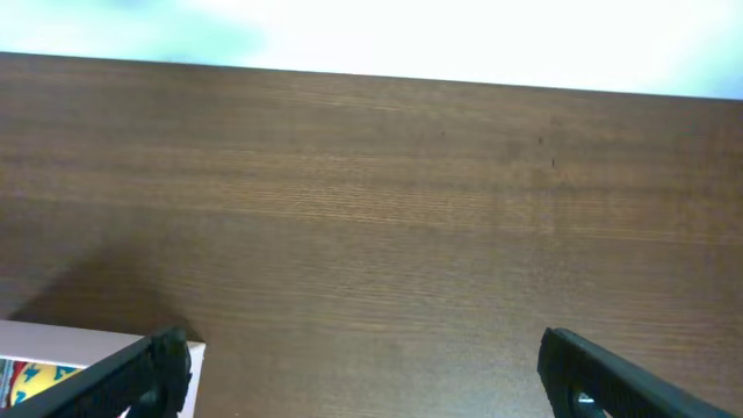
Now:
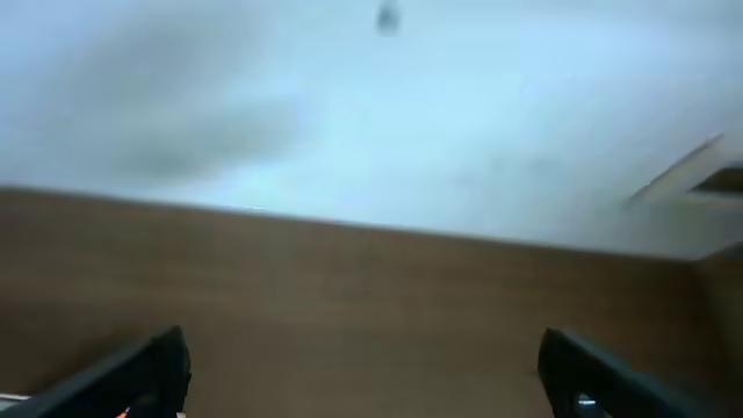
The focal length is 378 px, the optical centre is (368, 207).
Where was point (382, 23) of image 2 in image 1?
out of view
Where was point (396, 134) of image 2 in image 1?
out of view
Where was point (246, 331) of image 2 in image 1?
[273, 239]
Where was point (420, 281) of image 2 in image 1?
[515, 165]
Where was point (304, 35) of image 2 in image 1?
out of view
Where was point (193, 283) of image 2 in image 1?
[195, 176]
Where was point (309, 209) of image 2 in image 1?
[347, 60]
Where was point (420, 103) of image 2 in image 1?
out of view
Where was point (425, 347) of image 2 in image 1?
[521, 259]
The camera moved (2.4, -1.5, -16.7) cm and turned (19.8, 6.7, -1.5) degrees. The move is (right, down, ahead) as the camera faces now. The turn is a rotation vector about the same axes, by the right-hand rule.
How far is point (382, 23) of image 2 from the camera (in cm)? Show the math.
Same point in image 1: out of view, so can't triangulate
Depth: about 29.2 cm
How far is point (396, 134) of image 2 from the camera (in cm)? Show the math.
Same point in image 1: out of view, so can't triangulate
Depth: about 39.7 cm
